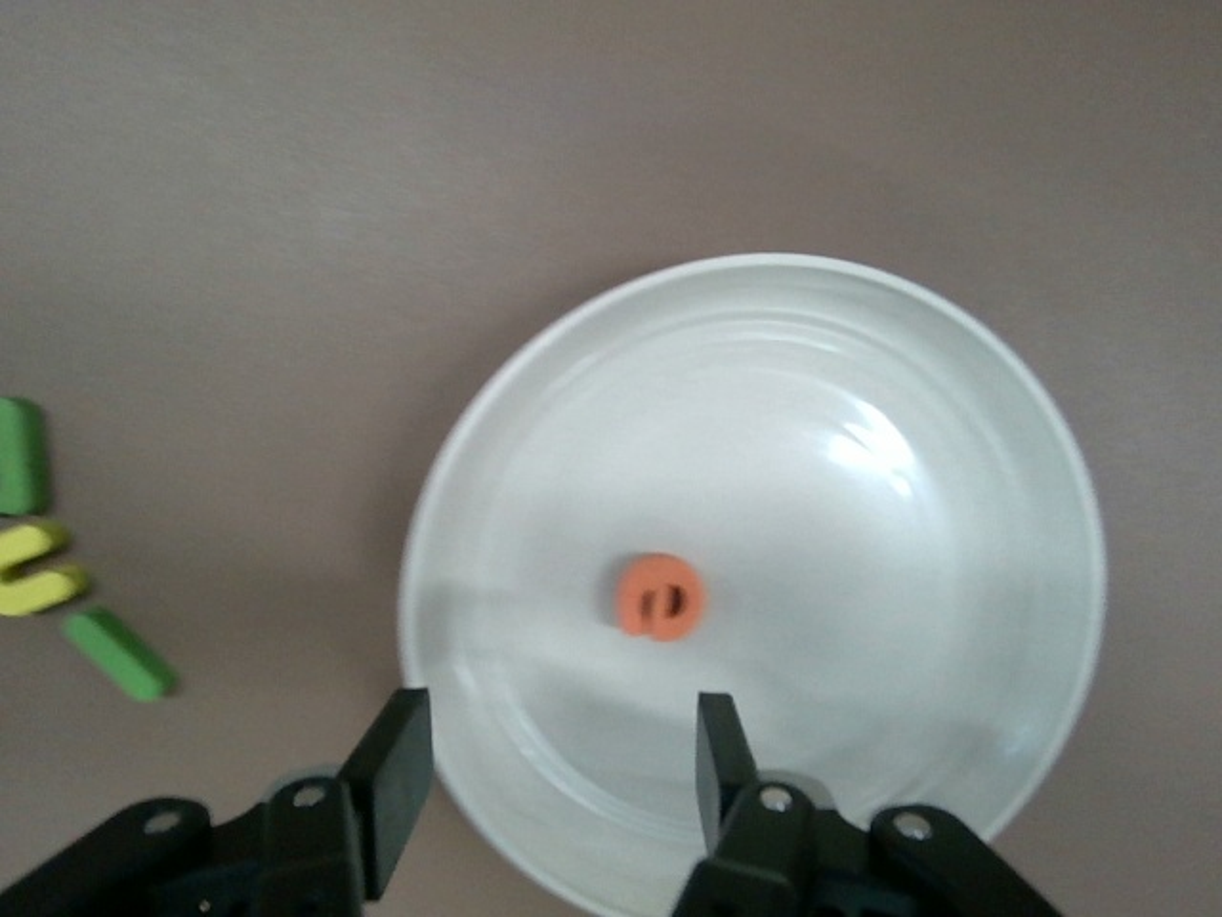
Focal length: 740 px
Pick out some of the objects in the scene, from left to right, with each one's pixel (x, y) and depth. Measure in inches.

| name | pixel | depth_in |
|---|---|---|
| yellow foam letter | [21, 595] | 8.1 |
| green foam piece | [23, 465] | 8.0 |
| green foam piece | [98, 633] | 8.3 |
| white plate | [892, 528] | 8.9 |

